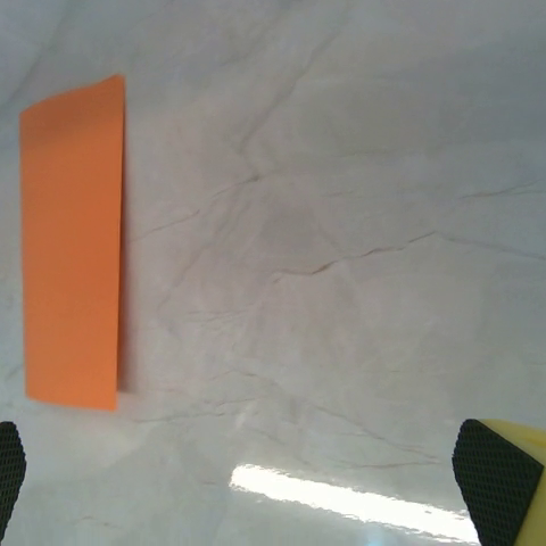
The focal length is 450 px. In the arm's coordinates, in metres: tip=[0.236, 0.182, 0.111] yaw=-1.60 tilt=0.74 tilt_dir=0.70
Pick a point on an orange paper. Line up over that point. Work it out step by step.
Orange paper: at (71, 131)
Going straight down, the gripper lands at: (370, 375)
Gap right in the picture ≈ -0.182 m
Gap up in the picture ≈ 0.141 m
Picture right, in the arm's axes = (cos(yaw), sin(yaw)) = (cos(-1.60), sin(-1.60)) = (-0.029, -1.000)
Picture up, in the arm's axes = (-sin(yaw), cos(yaw)) = (1.000, -0.029)
Move = gap right × picture right + gap up × picture up = -0.182 × (-0.029, -1.000) + 0.141 × (1.000, -0.029) = (0.146, 0.178) m
Target = tip + move = (0.236, 0.182) + (0.146, 0.178) = (0.382, 0.360) m
Length of the move = √(0.146² + 0.178²) = 0.230 m
Lined up already (within 0.02 m)? 0.230 ≥ 0.02, so no
